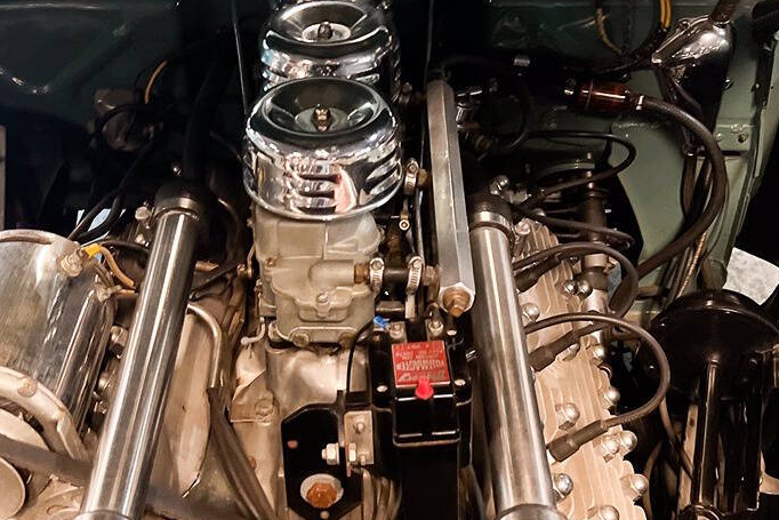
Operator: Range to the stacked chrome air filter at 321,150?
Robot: Roughly 0.922 meters.
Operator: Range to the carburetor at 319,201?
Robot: Roughly 0.930 meters.
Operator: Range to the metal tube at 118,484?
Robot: Roughly 0.850 meters.
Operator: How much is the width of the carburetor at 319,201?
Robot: Roughly 0.095 meters.
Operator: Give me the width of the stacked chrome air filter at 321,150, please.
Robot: Roughly 0.107 meters.
